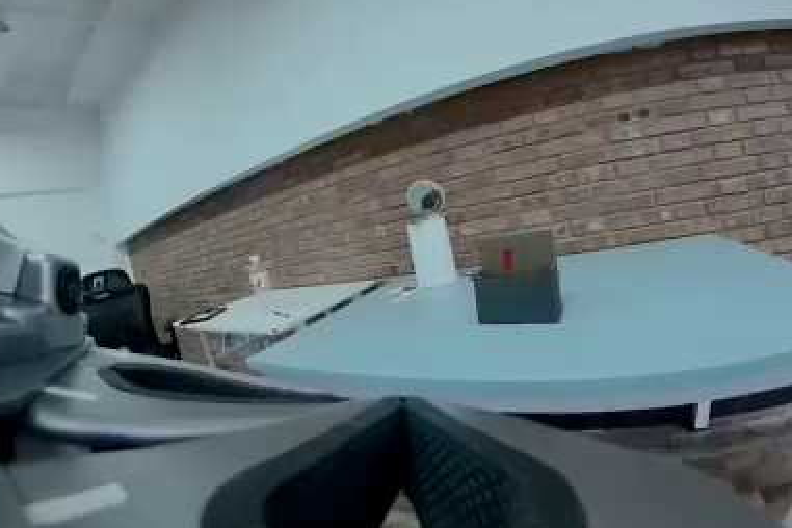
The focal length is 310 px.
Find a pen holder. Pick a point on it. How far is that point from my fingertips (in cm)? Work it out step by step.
Where the fingertips would meet: pixel (382, 396), depth ~ 10.7 cm
Pen holder: pixel (520, 279), depth ~ 53.5 cm
Ahead = object depth - fingertip depth = 53.5 - 10.7 = 42.8 cm
Right of the fingertips ~ 21.7 cm
Down from the fingertips ~ 0.1 cm
Straight-line distance = sqrt(ahead**2 + right**2 + down**2) = sqrt(42.8**2 + 21.7**2 + 0.1**2) = 48.0 cm
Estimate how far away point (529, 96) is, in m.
0.971
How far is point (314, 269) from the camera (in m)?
1.514
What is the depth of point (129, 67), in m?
2.043
